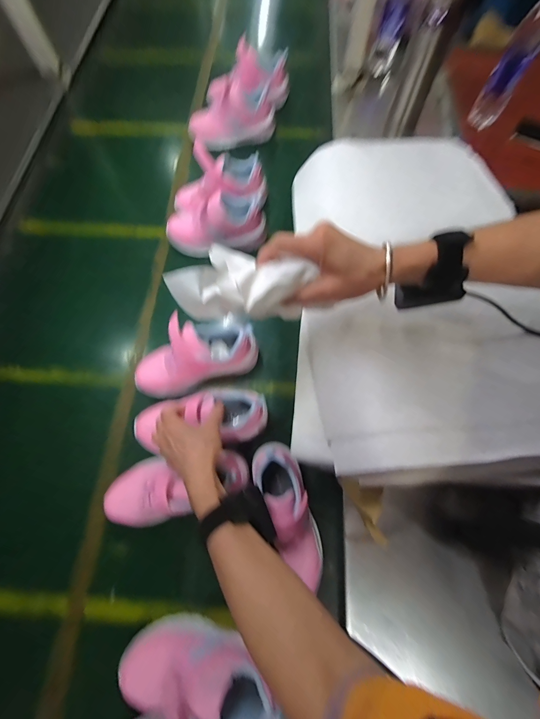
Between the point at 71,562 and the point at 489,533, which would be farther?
the point at 71,562

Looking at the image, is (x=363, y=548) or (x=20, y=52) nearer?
(x=363, y=548)

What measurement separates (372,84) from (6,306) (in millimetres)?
1109

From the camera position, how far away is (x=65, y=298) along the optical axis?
66.3cm

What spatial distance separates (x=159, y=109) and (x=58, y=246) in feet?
2.280

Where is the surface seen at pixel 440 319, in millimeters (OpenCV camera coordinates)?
(220, -51, 389)

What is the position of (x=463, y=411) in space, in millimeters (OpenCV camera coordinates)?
(226, 61, 351)

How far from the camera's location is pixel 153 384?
0.521 m

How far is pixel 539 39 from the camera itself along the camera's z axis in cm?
60.6

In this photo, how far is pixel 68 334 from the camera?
25.64 inches

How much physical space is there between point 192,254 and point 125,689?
699mm

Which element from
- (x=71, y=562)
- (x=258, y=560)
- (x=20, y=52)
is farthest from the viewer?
(x=20, y=52)

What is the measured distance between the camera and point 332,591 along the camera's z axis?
432 millimetres

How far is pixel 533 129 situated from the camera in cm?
73.6

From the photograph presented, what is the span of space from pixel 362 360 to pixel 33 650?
3.341 feet

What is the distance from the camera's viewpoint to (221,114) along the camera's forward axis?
716mm

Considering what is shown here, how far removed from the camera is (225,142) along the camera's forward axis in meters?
0.769

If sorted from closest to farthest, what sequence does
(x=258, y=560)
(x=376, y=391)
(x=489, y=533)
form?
1. (x=258, y=560)
2. (x=376, y=391)
3. (x=489, y=533)

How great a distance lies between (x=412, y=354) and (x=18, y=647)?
1098mm

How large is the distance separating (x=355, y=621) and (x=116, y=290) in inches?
30.51

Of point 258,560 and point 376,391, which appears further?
point 376,391

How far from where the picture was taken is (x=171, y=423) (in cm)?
39.7

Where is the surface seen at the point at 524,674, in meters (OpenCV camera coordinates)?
(0.349, 0.433, 0.413)
